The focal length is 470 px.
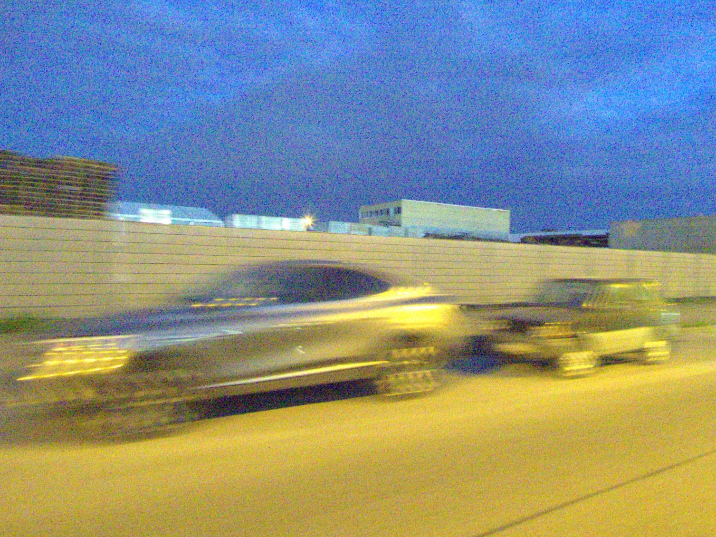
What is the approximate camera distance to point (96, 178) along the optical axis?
16124 mm

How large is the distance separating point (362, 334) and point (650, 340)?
5.35 m

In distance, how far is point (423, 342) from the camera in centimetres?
550

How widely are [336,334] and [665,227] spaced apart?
45008mm

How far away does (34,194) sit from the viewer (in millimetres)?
15415

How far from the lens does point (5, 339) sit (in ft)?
24.2

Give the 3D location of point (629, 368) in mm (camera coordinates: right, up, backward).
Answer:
(4093, -1446, -6748)

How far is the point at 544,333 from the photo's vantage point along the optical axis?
247 inches

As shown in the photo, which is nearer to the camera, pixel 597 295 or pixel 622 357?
pixel 597 295

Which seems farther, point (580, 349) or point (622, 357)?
point (622, 357)

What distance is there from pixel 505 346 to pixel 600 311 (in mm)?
1491

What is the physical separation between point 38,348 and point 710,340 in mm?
12925

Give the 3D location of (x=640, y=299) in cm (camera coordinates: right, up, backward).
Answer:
(480, -51, -762)

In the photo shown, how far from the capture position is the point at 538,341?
254 inches

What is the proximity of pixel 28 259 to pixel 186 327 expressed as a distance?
6705 mm

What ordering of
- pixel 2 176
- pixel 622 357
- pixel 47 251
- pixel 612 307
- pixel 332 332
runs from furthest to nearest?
pixel 2 176 → pixel 47 251 → pixel 622 357 → pixel 612 307 → pixel 332 332

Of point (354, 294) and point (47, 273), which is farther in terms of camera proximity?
point (47, 273)

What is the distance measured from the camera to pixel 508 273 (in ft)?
48.3

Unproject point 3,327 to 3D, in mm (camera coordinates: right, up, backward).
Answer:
(-5996, -963, -8414)

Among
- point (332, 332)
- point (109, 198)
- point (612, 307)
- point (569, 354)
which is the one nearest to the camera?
point (332, 332)

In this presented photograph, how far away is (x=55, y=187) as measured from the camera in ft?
54.4

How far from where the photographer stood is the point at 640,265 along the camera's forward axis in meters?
18.0

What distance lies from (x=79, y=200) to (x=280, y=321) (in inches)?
564
